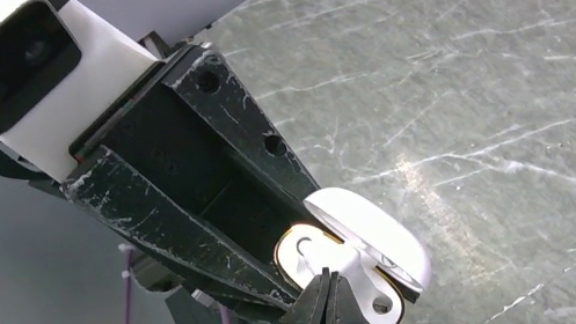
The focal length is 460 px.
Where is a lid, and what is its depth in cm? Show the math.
Position in the image: (356, 220)
Edges: (319, 189), (429, 277)
Apparent span = √((429 - 319)² + (277 - 189)²) = 141 px
Actual span ≈ 4.9 cm
Distance = focal length × actual span / apparent span = 460 × 4.9 / 141 = 16.0 cm
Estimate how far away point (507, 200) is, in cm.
45.5
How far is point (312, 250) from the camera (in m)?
0.167
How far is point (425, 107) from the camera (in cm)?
50.3
